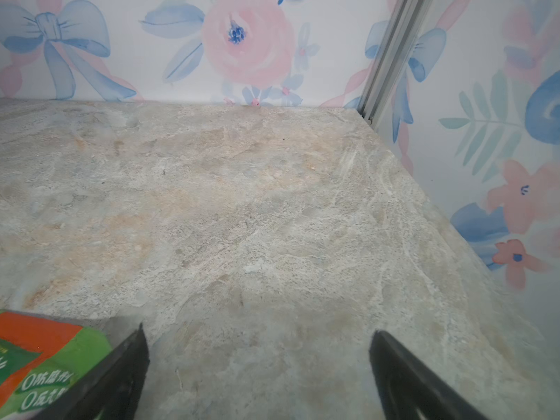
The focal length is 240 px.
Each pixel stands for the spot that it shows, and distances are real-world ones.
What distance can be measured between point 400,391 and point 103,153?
12.94 inches

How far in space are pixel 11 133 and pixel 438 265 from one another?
0.49 meters

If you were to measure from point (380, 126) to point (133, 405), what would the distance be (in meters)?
0.50

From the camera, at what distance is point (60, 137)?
0.27 meters

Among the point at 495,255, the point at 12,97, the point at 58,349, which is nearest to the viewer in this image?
the point at 58,349

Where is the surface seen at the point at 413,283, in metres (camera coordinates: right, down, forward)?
(0.116, 0.061, 0.217)

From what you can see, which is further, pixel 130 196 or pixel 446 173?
pixel 446 173

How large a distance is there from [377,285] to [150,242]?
200mm

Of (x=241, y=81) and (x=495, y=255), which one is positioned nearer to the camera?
(x=495, y=255)

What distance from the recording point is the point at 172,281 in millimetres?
180

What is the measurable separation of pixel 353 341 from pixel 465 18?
1.265 ft

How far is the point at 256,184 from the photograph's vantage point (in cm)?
26.6

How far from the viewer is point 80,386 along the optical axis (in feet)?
0.18

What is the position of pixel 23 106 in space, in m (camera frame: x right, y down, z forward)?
(-0.353, -0.134, 0.295)

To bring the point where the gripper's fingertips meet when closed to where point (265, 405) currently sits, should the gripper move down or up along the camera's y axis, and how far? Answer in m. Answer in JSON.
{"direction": "down", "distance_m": 0.060}

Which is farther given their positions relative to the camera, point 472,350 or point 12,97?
point 12,97

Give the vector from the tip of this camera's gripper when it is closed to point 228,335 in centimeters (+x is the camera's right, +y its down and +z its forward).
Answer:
(-2.8, 3.2, 6.9)

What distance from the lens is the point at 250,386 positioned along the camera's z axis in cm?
14.6

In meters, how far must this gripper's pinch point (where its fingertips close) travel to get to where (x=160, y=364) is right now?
0.09

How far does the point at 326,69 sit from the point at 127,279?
1.368 feet

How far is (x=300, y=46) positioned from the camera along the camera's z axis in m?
0.38

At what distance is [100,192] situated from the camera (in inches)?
8.80

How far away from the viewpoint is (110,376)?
60 mm

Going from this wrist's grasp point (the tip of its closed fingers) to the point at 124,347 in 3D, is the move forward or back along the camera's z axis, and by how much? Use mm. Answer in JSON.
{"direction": "back", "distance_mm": 24}

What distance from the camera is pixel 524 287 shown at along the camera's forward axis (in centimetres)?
27.3

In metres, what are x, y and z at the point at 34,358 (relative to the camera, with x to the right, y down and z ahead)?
(-0.141, 0.080, 0.123)

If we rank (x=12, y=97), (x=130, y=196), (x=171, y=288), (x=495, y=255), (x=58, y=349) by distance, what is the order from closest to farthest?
(x=58, y=349), (x=171, y=288), (x=130, y=196), (x=495, y=255), (x=12, y=97)
